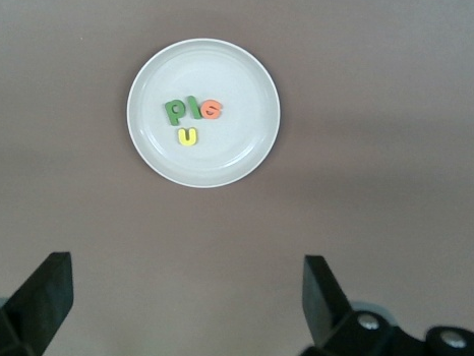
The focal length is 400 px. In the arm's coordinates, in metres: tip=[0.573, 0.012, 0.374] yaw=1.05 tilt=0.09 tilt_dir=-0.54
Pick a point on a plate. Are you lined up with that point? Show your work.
Plate: pixel (204, 104)
Going straight down, the gripper lands at: (206, 110)
Offset right in the picture ≈ -0.002 m
Offset up in the picture ≈ 0.008 m
Picture right, in the arm's axes = (cos(yaw), sin(yaw)) = (cos(1.05), sin(1.05)) = (0.498, 0.867)
Picture up, in the arm's axes = (-sin(yaw), cos(yaw)) = (-0.867, 0.498)
Move = offset right × picture right + offset up × picture up = -0.002 × (0.498, 0.867) + 0.008 × (-0.867, 0.498) = (-0.008, 0.002) m
New position = tip + move = (0.573, 0.012) + (-0.008, 0.002) = (0.565, 0.014) m
Distance to move = √((-0.008)² + 0.002²) = 0.008 m
Lined up (within 0.02 m)? 0.008 < 0.02, so yes
